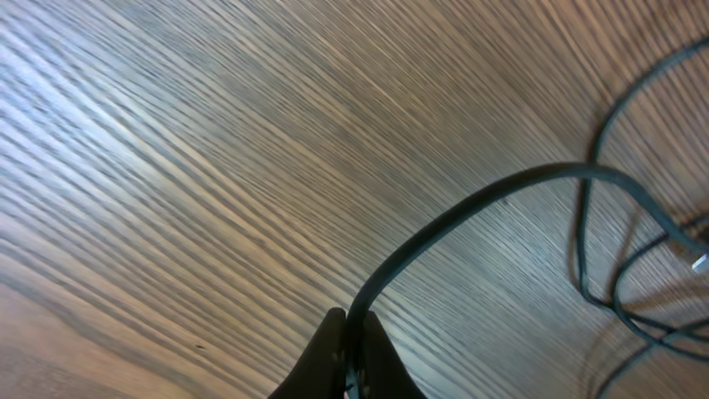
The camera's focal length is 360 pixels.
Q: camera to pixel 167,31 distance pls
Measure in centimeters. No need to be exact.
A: The camera is 12 cm from pixel 167,31.
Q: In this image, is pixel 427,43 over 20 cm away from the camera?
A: no
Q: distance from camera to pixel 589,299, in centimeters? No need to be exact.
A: I'd estimate 19 cm.
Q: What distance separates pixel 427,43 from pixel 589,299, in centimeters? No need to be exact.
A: 16 cm or so.
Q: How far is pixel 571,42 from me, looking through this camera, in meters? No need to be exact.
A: Roughly 0.13 m from the viewpoint.
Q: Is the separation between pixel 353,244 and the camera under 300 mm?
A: yes
